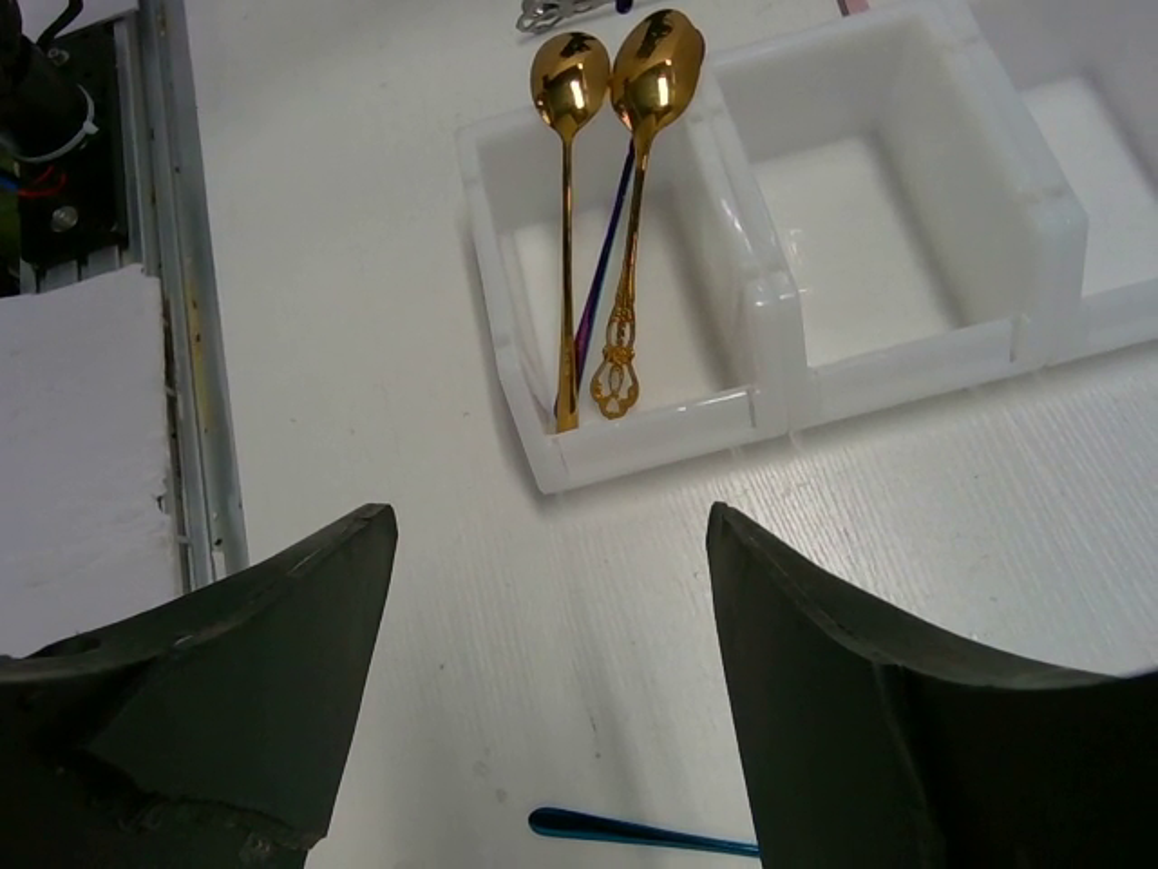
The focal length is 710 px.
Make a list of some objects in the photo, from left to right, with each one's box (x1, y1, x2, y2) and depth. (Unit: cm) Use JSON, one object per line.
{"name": "white plastic bin", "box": [460, 105, 787, 492], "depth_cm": 37.5}
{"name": "blue metal utensil", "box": [528, 807, 760, 858], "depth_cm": 31.6}
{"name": "gold spoon", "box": [530, 33, 610, 433], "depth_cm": 34.0}
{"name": "blue metal utensil", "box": [575, 143, 635, 378], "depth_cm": 36.5}
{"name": "gold spoon", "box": [590, 9, 706, 418], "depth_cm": 33.3}
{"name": "white plastic bin", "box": [707, 2, 1086, 429], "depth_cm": 37.7}
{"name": "white plastic bin", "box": [970, 0, 1158, 358], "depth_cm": 39.6}

